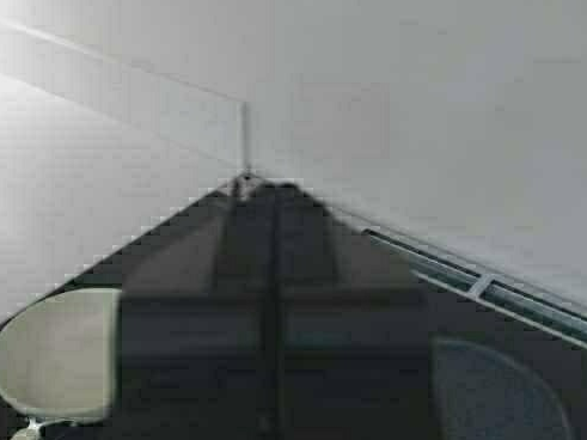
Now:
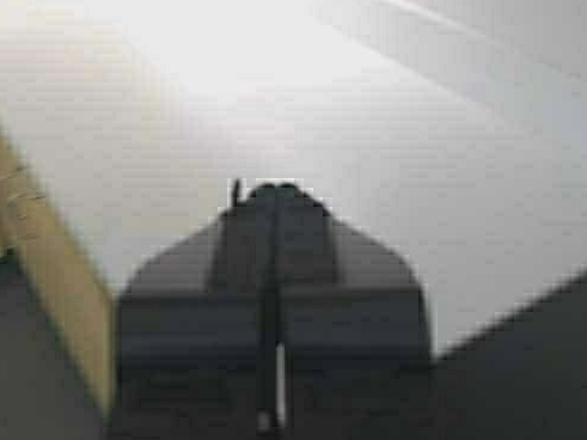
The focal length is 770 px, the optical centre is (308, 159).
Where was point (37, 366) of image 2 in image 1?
out of view
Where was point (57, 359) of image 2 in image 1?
out of view
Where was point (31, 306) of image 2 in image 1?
out of view
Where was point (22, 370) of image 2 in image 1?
out of view
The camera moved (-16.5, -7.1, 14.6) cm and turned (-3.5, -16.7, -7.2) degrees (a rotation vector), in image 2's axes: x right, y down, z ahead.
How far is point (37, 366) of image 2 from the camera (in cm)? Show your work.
Same point in image 1: out of view, so can't triangulate
Depth by eye ≈ 156.3 cm
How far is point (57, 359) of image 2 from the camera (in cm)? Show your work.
Same point in image 1: out of view, so can't triangulate
Depth by eye ≈ 157.1 cm
